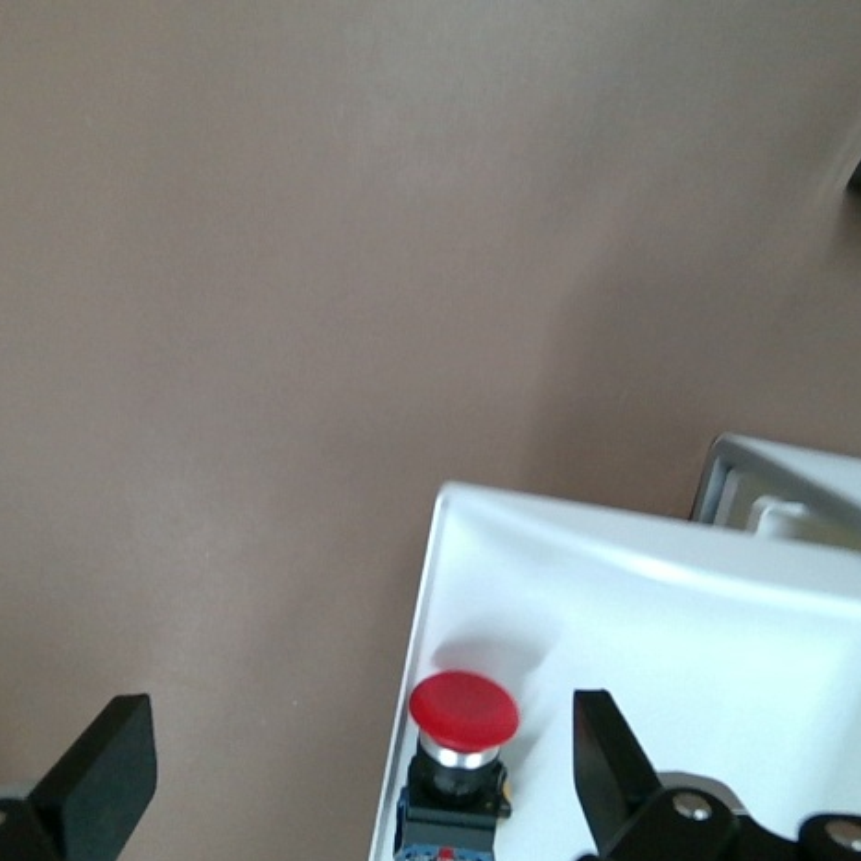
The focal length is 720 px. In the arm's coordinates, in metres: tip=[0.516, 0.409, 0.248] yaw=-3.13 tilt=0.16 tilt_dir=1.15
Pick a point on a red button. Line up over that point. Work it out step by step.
Red button: pixel (461, 708)
Where the gripper would land: (414, 441)
Error right in the picture ≈ 0.023 m
Error up in the picture ≈ -0.049 m
Picture right, in the arm's axes = (cos(yaw), sin(yaw)) = (cos(-3.13), sin(-3.13)) = (-1.000, -0.012)
Picture up, in the arm's axes = (-sin(yaw), cos(yaw)) = (0.012, -1.000)
Move = error right · picture right + error up · picture up = 0.023 · (-1.000, -0.012) + (-0.049) · (0.012, -1.000) = (-0.024, 0.049) m
Target = tip + move = (0.516, 0.409) + (-0.024, 0.049) = (0.492, 0.458) m
Distance to move = √((-0.024)² + 0.049²) = 0.055 m
Lined up already (within 0.02 m)? 0.055 ≥ 0.02, so no
